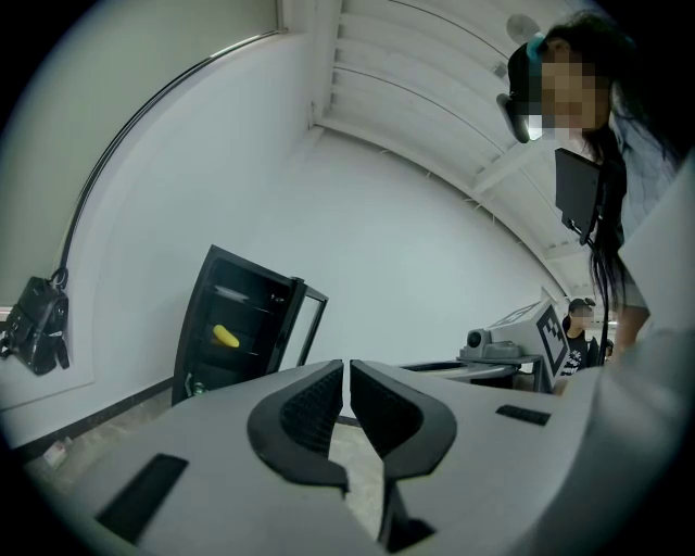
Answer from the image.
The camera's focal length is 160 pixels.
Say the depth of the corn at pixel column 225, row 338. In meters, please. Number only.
0.61
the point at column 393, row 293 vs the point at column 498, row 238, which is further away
point at column 498, row 238
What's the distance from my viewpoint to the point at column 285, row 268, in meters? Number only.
1.27
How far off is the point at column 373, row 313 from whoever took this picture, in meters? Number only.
1.34
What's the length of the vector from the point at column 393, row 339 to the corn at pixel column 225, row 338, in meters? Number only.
1.22
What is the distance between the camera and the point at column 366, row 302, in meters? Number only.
1.34
